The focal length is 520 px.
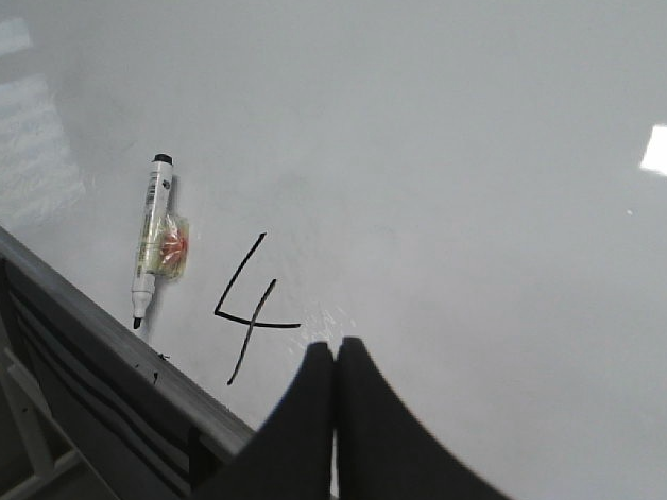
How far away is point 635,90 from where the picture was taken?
26.9cm

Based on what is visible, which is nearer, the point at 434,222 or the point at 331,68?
the point at 434,222

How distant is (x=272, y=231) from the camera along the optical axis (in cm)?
36.1

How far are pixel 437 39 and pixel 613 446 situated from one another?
252mm

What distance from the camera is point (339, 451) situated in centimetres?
9.7

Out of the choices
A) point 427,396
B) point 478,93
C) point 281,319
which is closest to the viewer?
point 427,396

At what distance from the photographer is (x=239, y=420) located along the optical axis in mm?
331

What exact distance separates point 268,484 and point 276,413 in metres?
0.02

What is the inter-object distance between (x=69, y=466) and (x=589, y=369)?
134.9 cm

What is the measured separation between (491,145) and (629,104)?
71mm

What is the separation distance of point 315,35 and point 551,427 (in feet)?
0.99

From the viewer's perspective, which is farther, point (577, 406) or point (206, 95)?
point (206, 95)

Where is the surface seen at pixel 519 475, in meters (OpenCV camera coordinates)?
(0.090, 0.108, 0.253)

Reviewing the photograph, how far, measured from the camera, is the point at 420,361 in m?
0.29

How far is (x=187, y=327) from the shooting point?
0.37 m

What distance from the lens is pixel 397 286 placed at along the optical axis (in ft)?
1.01

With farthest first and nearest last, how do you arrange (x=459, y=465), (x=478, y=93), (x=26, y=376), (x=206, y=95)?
(x=26, y=376) > (x=206, y=95) > (x=478, y=93) > (x=459, y=465)

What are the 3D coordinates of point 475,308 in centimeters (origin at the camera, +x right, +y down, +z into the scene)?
(7.7, 3.2, 28.2)

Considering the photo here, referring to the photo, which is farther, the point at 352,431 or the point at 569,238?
the point at 569,238

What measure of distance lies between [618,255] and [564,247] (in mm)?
24

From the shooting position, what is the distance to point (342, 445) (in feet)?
0.30

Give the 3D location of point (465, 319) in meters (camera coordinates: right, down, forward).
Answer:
(0.072, 0.037, 0.283)

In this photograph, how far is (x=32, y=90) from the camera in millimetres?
562
